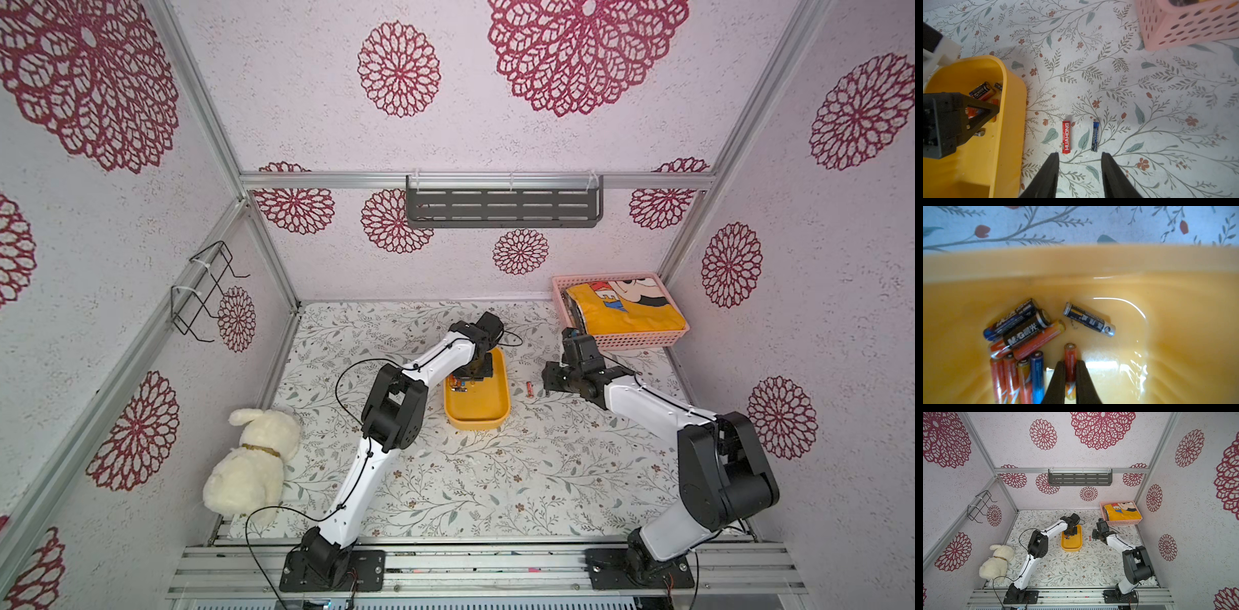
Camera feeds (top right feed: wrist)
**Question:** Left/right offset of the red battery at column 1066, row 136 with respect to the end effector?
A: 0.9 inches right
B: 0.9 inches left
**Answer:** B: 0.9 inches left

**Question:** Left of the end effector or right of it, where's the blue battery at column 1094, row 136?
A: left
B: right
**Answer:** B: right

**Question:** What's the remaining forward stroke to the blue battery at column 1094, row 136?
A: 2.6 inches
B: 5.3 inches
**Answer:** A: 2.6 inches

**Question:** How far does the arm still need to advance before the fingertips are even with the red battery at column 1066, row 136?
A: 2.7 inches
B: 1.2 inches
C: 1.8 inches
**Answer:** A: 2.7 inches

